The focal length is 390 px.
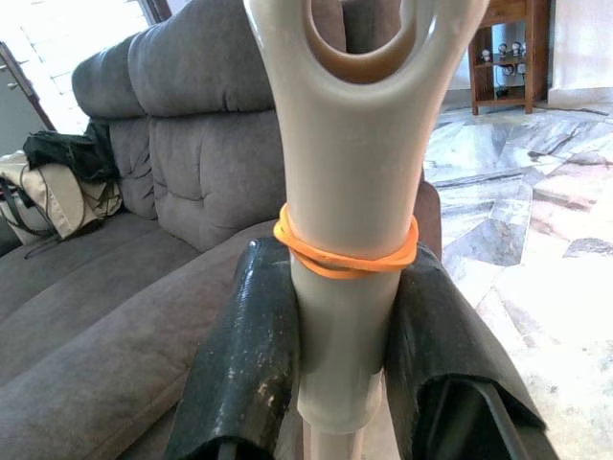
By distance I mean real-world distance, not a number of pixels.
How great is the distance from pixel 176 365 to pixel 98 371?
93 millimetres

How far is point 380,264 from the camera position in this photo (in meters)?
0.063

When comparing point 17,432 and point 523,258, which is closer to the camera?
point 17,432

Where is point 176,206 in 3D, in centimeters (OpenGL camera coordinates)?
(-34.6, 5.3, -101.4)

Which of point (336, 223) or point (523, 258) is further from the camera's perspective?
point (523, 258)

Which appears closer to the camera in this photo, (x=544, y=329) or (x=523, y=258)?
(x=544, y=329)

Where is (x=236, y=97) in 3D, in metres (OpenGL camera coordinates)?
(-0.141, 0.247, -0.745)

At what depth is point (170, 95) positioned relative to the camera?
2.937ft

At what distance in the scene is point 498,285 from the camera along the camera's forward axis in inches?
45.37

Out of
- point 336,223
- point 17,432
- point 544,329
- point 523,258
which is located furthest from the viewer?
point 523,258

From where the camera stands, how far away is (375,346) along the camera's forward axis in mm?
79

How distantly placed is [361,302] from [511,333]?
3.579ft

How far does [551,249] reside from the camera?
1214 millimetres

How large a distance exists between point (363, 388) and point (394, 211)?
0.047 metres

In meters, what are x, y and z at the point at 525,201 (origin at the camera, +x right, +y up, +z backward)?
(0.810, 0.095, -1.471)

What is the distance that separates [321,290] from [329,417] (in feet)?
0.138

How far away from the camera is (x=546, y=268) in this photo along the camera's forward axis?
3.784 ft

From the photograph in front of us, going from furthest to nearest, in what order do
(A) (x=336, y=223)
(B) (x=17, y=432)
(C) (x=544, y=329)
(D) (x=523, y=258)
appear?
(D) (x=523, y=258), (C) (x=544, y=329), (B) (x=17, y=432), (A) (x=336, y=223)

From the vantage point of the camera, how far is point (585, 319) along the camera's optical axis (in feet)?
3.176

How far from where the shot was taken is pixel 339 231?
0.199 ft

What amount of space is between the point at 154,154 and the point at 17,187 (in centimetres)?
52.5

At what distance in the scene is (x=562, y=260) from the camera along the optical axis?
1164mm

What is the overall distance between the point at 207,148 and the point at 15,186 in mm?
835
